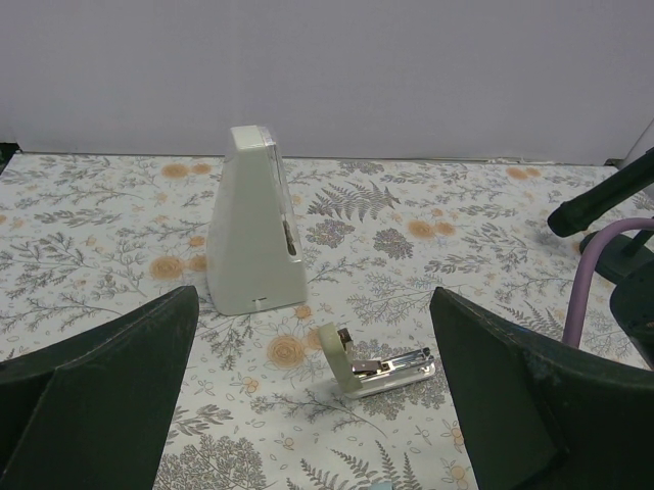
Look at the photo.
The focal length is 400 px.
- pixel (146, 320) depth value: 106 mm.
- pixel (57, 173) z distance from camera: 584 mm.
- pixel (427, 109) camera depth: 698 mm.
